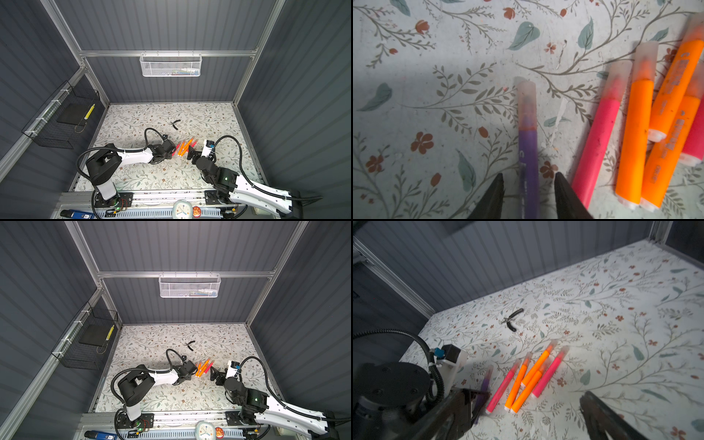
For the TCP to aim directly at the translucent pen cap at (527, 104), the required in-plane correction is 0 cm left and 4 cm up.
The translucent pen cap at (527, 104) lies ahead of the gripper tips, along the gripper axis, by 4 cm.
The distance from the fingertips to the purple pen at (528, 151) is 2 cm.
